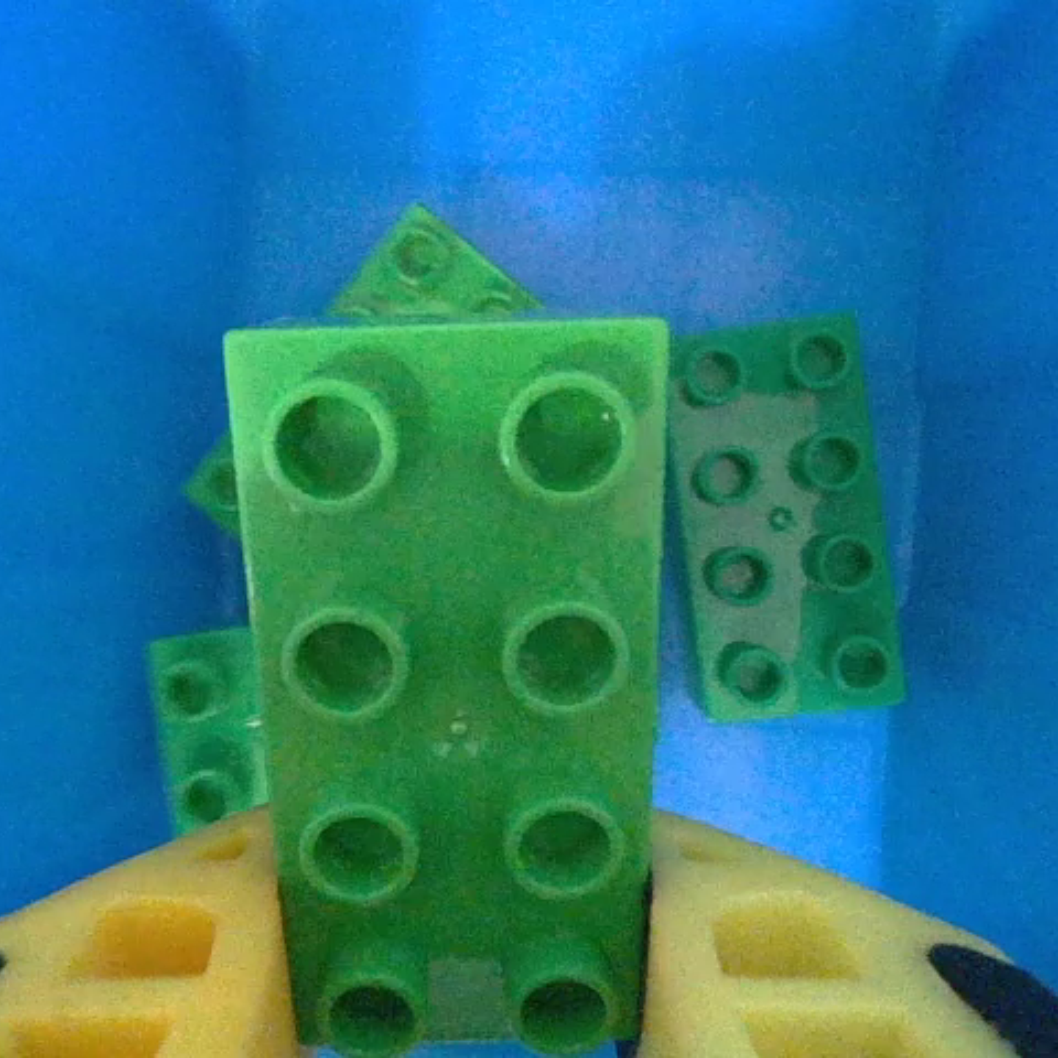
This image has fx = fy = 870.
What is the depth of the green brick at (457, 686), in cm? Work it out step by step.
Physical span ~ 3.1 cm
Edges: (263, 689), (655, 684)
Apparent span = sqrt((655 - 263)**2 + (689 - 684)**2) = 392 px
Distance = focal length * physical span / apparent span = 870 * 3.1 / 392 = 6.9 cm
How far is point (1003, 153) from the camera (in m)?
0.133
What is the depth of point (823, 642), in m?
0.140
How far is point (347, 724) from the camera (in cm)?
7.0
